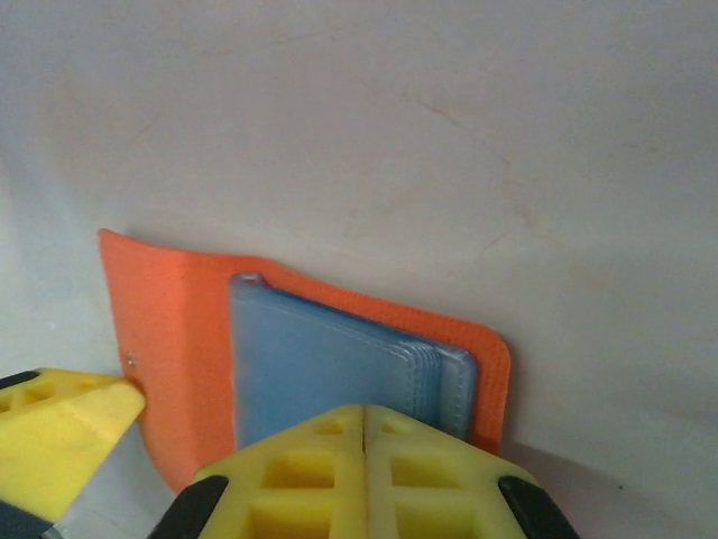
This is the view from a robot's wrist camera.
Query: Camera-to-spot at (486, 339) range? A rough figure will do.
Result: 9 centimetres.
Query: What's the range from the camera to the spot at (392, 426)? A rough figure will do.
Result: 8 centimetres.
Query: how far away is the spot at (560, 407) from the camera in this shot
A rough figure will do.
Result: 9 centimetres.
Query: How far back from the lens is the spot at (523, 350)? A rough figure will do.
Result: 9 centimetres.
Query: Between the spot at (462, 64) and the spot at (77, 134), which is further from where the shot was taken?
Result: The spot at (77, 134).
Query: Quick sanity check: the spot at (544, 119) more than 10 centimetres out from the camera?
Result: No.
